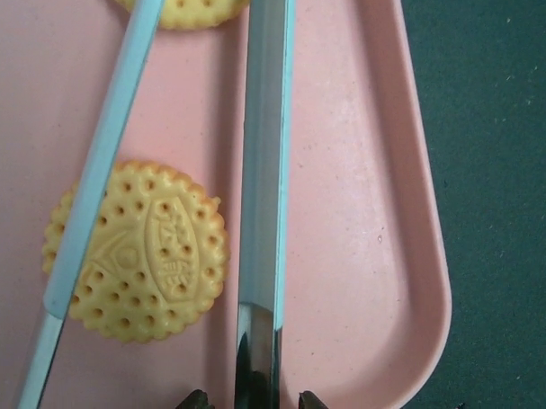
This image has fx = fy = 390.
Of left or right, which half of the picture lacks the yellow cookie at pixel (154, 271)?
Right.
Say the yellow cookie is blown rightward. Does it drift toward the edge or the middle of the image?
The middle.
